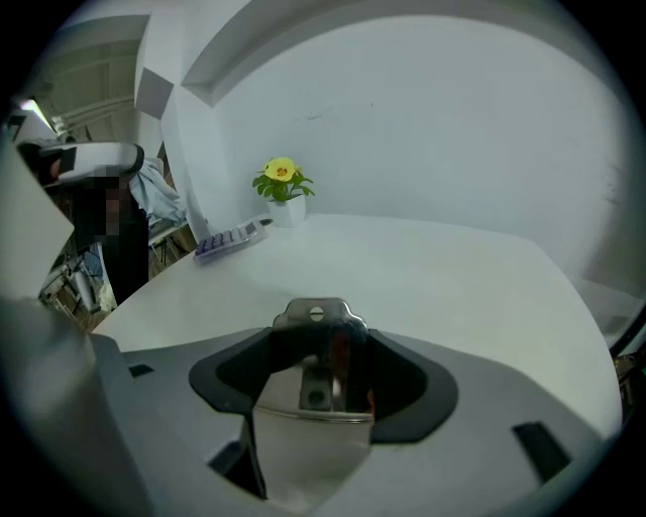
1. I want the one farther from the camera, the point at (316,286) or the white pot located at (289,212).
white pot located at (289,212)
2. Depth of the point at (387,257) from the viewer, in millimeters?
220
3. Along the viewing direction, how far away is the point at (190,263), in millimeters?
262
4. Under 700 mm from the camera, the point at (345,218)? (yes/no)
yes
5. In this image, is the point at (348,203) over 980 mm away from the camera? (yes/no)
no
